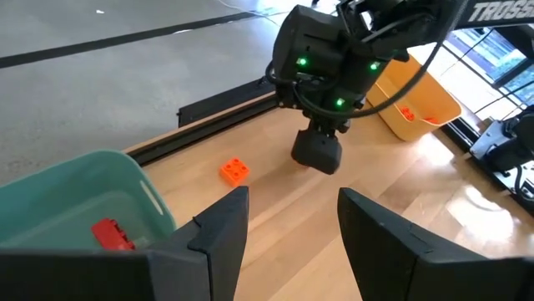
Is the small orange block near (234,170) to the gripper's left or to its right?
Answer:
left
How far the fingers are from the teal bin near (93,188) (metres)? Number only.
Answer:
0.315
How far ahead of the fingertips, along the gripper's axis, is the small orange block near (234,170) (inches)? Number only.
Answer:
10.8
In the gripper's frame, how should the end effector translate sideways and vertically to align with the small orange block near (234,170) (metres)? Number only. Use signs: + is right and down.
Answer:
-0.063, 0.108
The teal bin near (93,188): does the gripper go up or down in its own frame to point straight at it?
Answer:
down
